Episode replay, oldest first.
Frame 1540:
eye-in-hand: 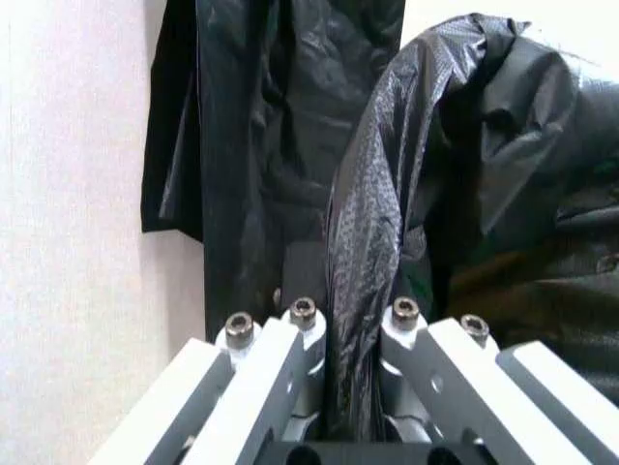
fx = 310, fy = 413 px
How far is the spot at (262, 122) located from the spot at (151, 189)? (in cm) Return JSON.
{"value_cm": 13.3}
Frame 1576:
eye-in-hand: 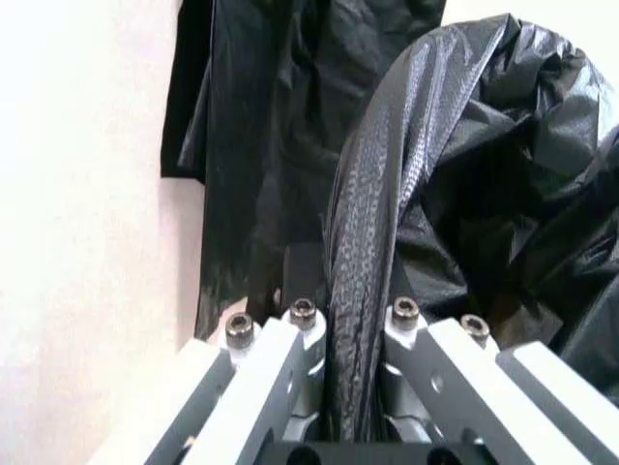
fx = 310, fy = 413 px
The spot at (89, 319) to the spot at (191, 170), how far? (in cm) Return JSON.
{"value_cm": 15.3}
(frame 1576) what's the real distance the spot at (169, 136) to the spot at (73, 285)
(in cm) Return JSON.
{"value_cm": 14.1}
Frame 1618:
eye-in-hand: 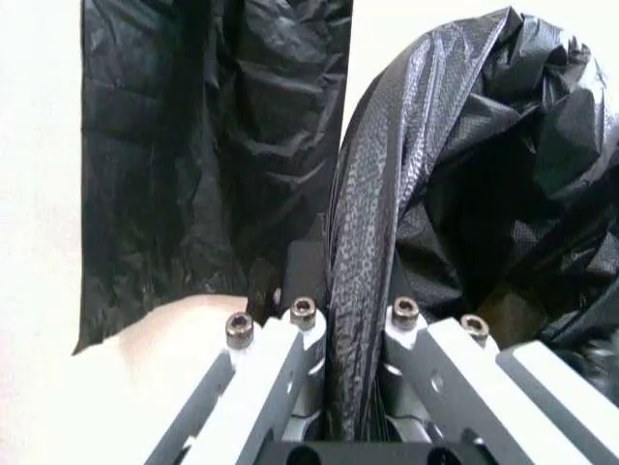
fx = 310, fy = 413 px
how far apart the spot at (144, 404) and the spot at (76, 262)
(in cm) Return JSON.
{"value_cm": 15.2}
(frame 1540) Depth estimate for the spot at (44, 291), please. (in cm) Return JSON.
{"value_cm": 26.7}
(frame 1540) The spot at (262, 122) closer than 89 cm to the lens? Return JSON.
{"value": true}
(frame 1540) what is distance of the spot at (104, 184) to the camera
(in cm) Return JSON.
{"value_cm": 28.4}
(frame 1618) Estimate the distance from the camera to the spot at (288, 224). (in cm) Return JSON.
{"value_cm": 39.4}
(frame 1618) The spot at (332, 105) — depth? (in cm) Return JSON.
{"value_cm": 38.6}
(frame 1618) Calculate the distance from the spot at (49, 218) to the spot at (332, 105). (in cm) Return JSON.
{"value_cm": 31.9}
